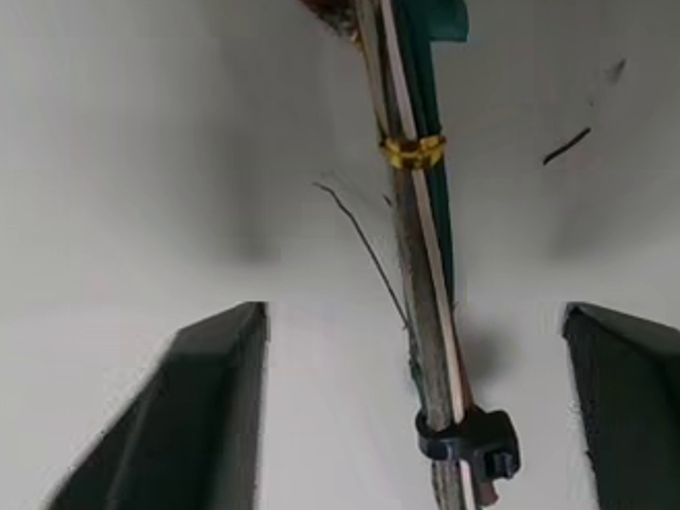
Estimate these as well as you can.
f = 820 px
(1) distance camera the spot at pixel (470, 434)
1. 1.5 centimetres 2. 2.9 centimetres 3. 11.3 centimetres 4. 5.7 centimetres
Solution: 3
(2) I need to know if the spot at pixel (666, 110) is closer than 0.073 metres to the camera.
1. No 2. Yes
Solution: 1
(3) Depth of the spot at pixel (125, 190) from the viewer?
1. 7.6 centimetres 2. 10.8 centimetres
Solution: 2
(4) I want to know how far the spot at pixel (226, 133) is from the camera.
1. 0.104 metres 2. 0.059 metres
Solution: 1
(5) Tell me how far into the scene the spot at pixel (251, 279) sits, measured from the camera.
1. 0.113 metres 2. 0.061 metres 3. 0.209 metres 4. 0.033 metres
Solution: 1
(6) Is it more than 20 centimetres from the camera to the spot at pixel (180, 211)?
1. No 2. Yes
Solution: 1
